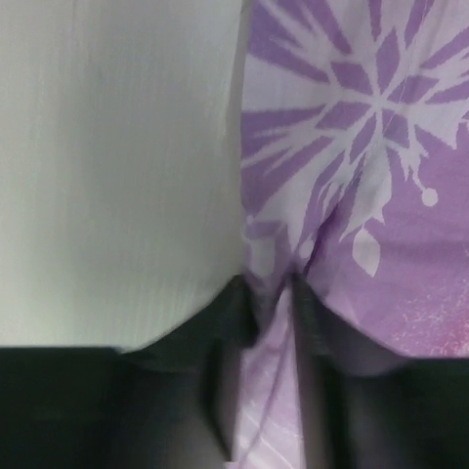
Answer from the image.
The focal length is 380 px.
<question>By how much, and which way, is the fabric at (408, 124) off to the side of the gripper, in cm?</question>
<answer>right: 4.4</answer>
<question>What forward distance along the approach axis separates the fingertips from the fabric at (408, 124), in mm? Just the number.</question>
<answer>22</answer>
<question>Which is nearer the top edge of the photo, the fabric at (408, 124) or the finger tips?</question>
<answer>the fabric at (408, 124)</answer>
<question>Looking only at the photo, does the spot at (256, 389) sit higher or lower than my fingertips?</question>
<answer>lower</answer>
